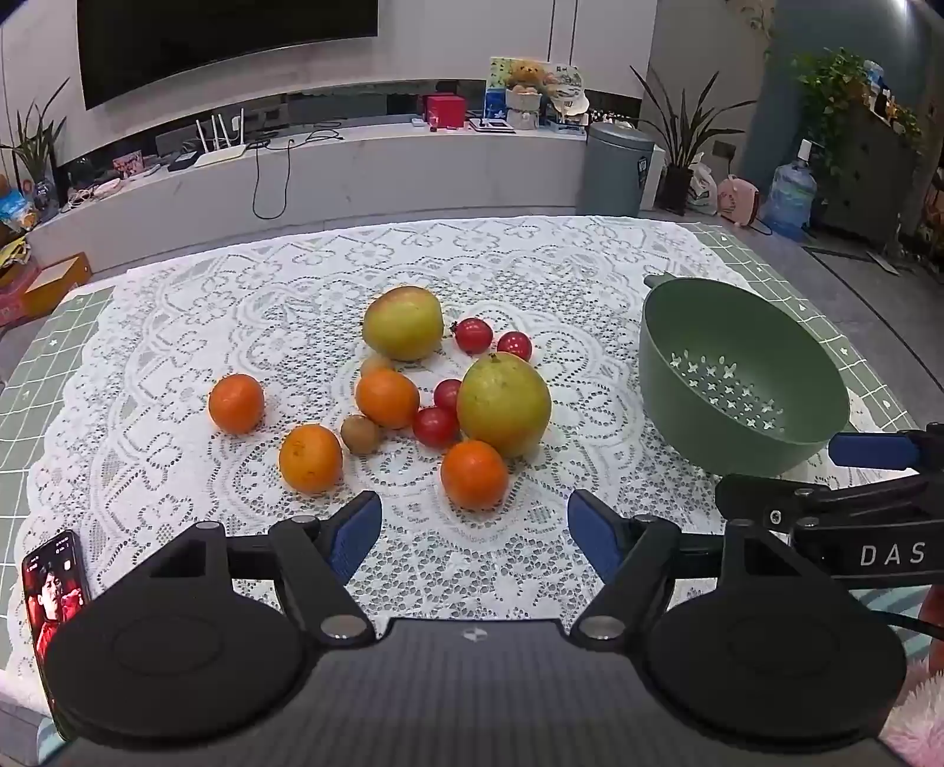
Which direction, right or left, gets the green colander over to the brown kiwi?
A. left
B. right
A
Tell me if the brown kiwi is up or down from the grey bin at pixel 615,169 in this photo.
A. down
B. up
A
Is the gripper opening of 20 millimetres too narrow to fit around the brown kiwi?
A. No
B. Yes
B
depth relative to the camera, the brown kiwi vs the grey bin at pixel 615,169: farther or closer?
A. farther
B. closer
B
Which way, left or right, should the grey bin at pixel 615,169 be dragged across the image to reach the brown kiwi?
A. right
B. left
B
